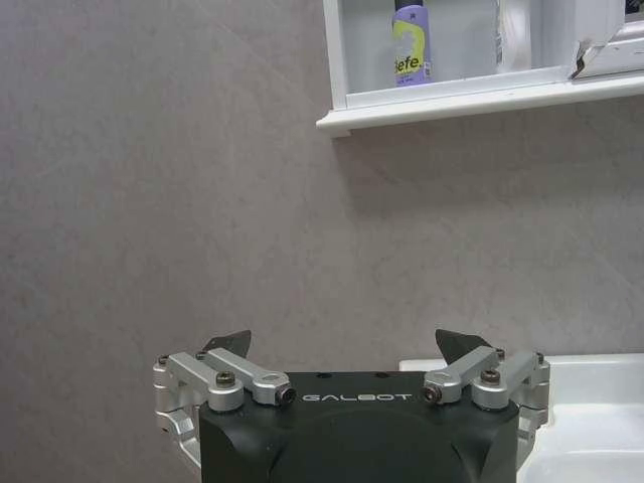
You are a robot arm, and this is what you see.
1. Compute the depth of the spot at (404, 364) in camera coordinates. Answer in centimeters. A rough figure will do.
About 64cm.
2. 30cm: is the spot at (214, 166) farther than that from the camera? Write 1 for yes and 0 for no.
1
3. Can you see whether the spot at (70, 210) or the spot at (281, 44) is farther from the camera?
The spot at (70, 210).
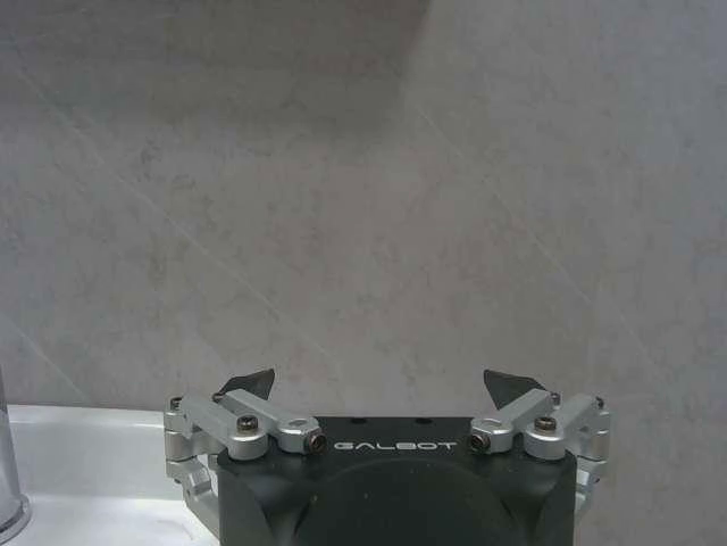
4. Compute the depth of the spot at (618, 192) in camera coordinates. Answer in centimeters. A rough figure will do.
About 36cm.
5. 80cm: is the spot at (118, 424) farther than that from the camera? Write 1 for yes and 0 for no.
0
